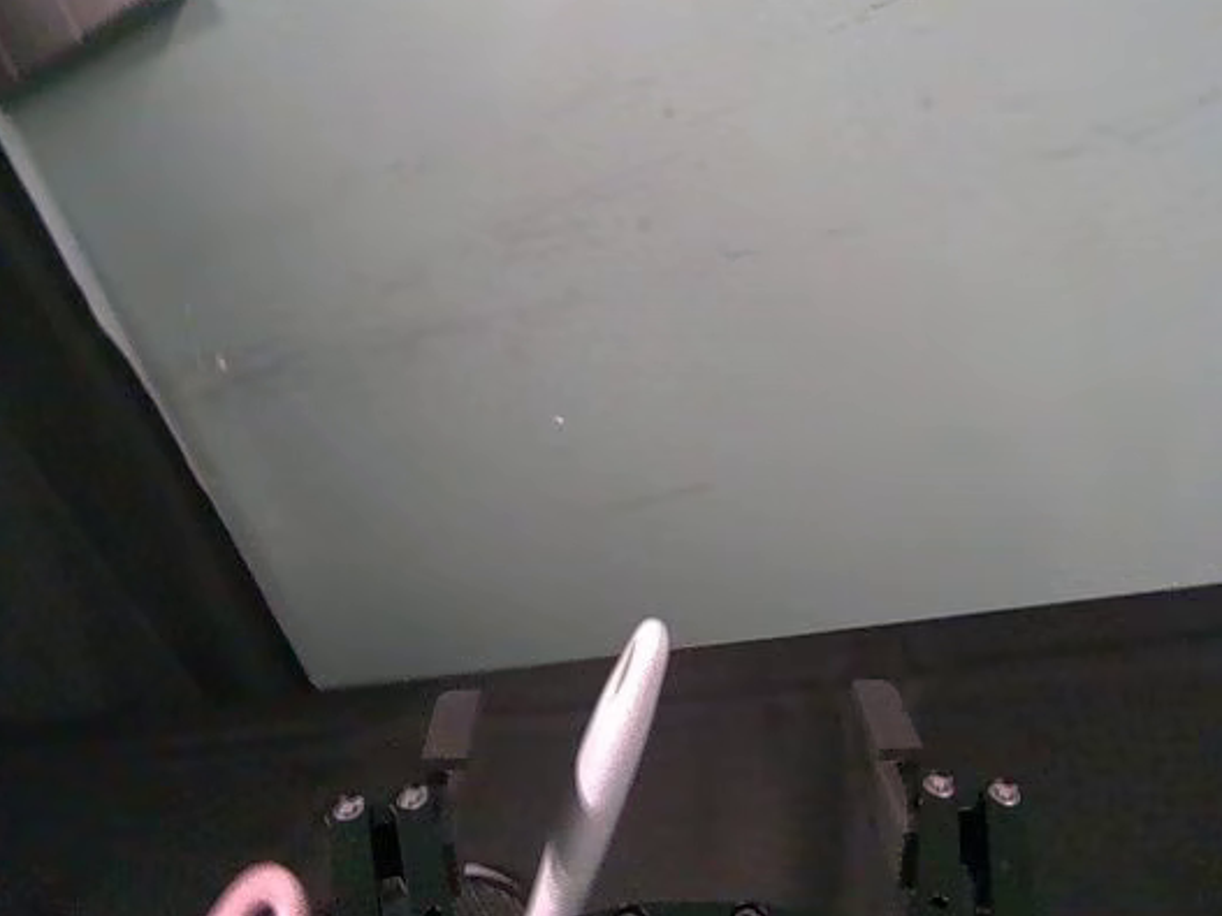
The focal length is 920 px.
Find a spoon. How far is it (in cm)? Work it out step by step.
Location: (613, 761)
Endpoints: (575, 770), (630, 789)
Span in pixels = √((630 - 575)² + (789 - 770)²) = 58 px
Real span ≈ 1.1 cm
Depth = focal length · real span / span in pixels = 920 · 1.1 / 58 = 17.4 cm
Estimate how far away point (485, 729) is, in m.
0.46
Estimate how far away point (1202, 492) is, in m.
0.65
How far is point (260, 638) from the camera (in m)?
0.95
